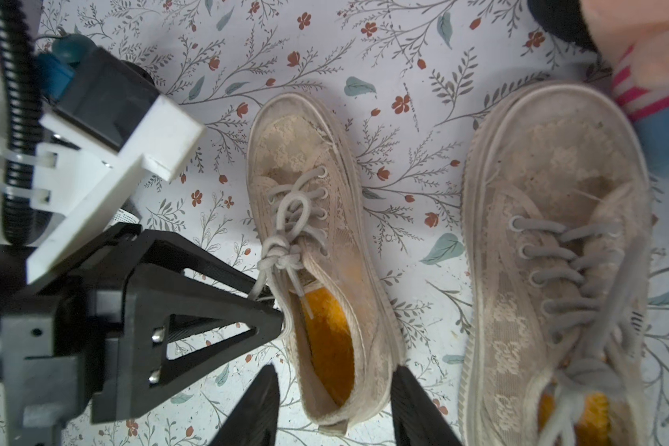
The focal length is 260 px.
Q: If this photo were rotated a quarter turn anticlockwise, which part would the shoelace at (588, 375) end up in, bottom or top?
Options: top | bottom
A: top
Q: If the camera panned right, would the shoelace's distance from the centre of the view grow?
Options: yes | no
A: no
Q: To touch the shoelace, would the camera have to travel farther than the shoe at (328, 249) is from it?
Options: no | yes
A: no
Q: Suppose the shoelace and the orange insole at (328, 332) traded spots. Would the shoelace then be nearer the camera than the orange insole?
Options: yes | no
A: no
